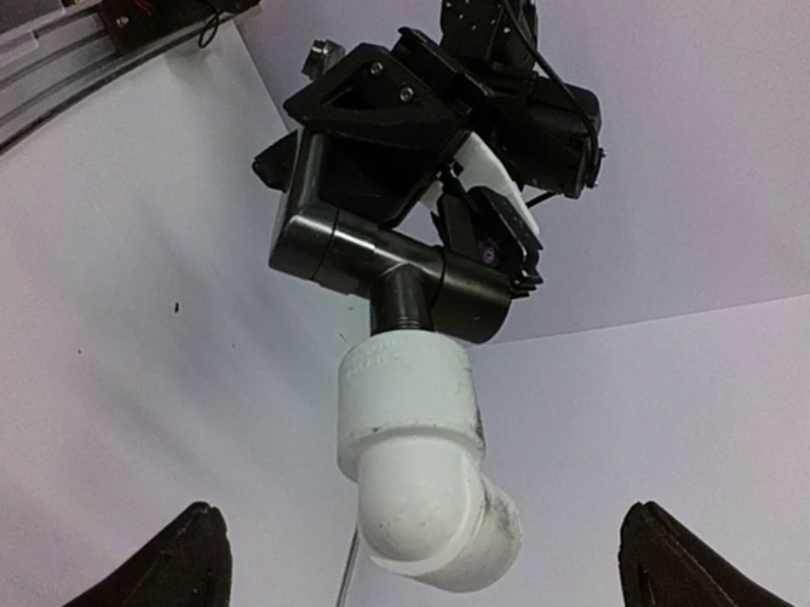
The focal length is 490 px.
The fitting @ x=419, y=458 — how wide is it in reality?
Around 0.031 m
